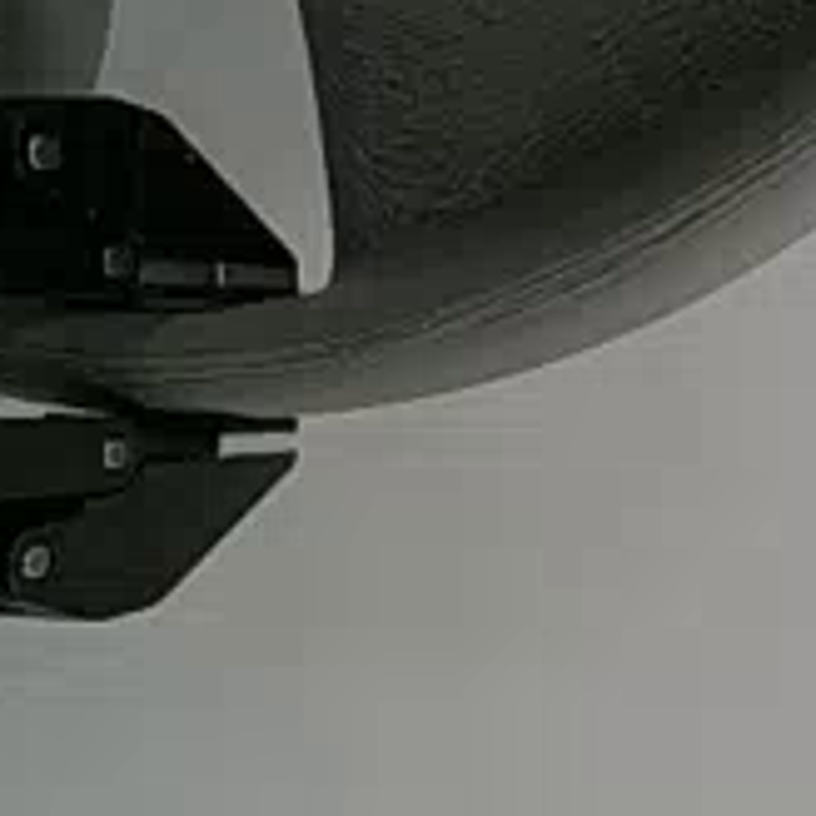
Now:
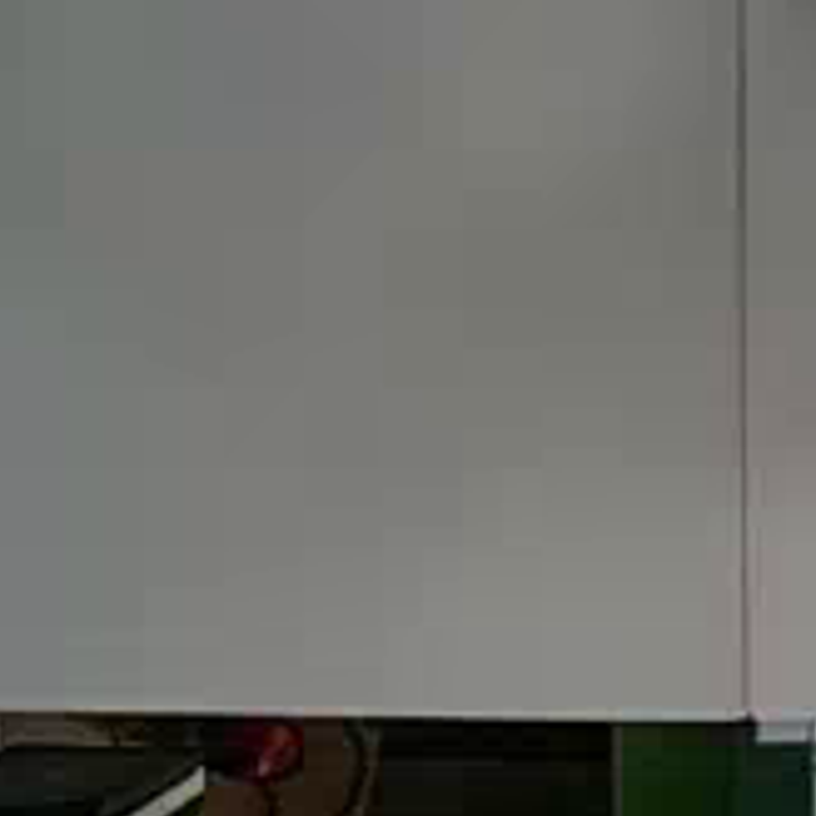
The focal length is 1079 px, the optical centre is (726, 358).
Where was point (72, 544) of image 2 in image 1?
out of view
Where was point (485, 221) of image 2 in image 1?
out of view
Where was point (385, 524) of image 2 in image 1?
out of view
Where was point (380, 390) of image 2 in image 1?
out of view
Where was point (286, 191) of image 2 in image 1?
out of view
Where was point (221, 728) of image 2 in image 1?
out of view
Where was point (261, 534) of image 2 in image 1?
out of view
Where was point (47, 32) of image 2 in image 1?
out of view
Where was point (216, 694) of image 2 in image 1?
out of view
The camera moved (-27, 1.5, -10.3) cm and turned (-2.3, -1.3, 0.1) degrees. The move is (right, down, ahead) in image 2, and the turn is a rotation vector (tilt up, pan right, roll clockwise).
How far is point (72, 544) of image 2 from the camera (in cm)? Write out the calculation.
In image 1: out of view, so can't triangulate
Depth ≈ 38.4 cm
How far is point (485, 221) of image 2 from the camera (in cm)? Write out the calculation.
In image 1: out of view, so can't triangulate
Depth ≈ 38.2 cm
